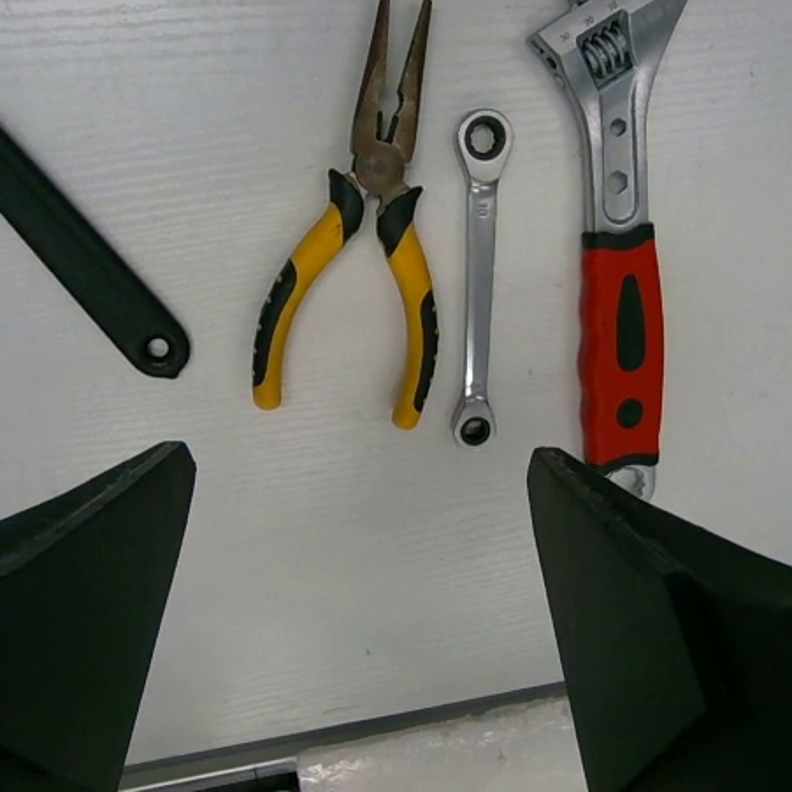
How far off is the black wrench near (23,204) from the hand's fingertips? In mm, please. Format: JSON

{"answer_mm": 172}

What's the horizontal offset of the red-handled wrench near (615,248) from the tool tip in this view? In mm, please. Format: JSON Use signs: + is right.

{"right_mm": 96}

how far from the small spanner near (480,266) are the gripper tips right now
In mm, please. Format: JSON

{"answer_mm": 148}

